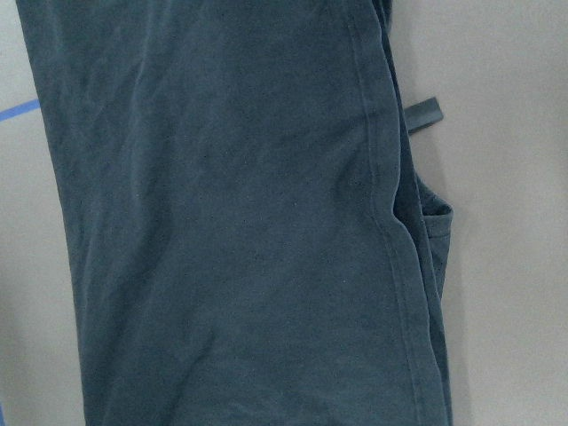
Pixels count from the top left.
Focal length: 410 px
The estimated depth of the surface at <469, 388> from the camera is 0.292 metres.
The surface at <9, 407> lies at roughly 0.490 metres from the camera.
The camera sees the surface at <546, 184> at a depth of 0.262 metres.
Along the camera's viewing axis, the surface at <156, 93> is 0.357 metres out.
The range from the camera to the surface at <256, 373> is 0.346 metres.
The distance between the lens and the surface at <243, 43> is 0.322 metres.
Measured point to point, the surface at <546, 184> and the surface at <156, 93> are 0.306 metres apart.
